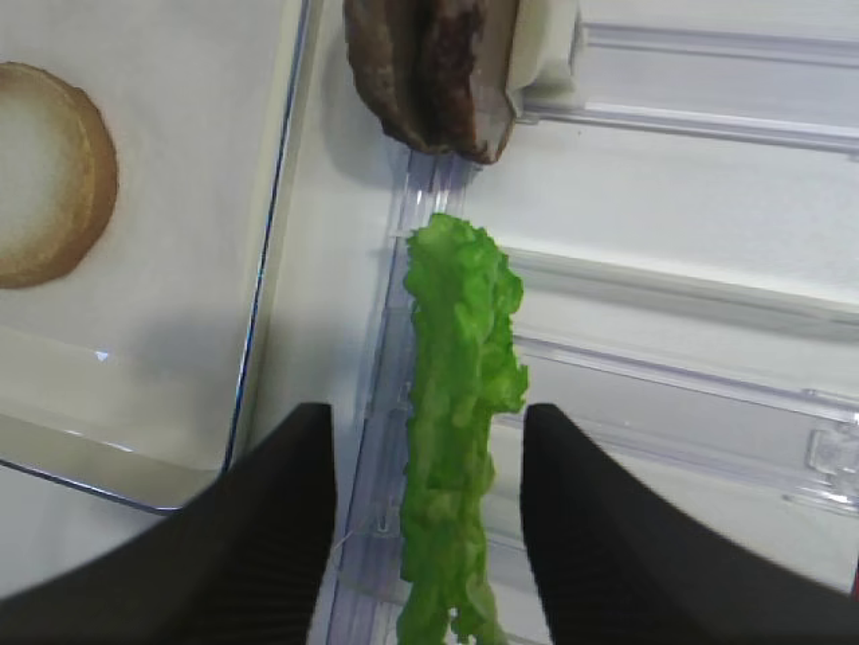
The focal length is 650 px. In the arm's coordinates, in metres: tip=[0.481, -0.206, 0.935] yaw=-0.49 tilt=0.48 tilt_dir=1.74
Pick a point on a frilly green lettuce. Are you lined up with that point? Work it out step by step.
Frilly green lettuce: pixel (463, 405)
Going straight down, the gripper lands at: (463, 414)
Error right in the image ≈ 0.000 m
Error up in the image ≈ 0.001 m
Image right, in the arm's axes = (cos(yaw), sin(yaw)) = (cos(-0.49), sin(-0.49)) = (0.882, -0.471)
Image up, in the arm's axes = (-sin(yaw), cos(yaw)) = (0.471, 0.882)
Move = error right × image right + error up × image up = 0.000 × (0.882, -0.471) + 0.001 × (0.471, 0.882) = (0.000, 0.001) m
Target = tip + move = (0.481, -0.206) + (0.000, 0.001) = (0.481, -0.205) m
Length of the move = √(0.000² + 0.001²) = 0.001 m
Lined up (within 0.02 m)? 0.001 < 0.02, so yes
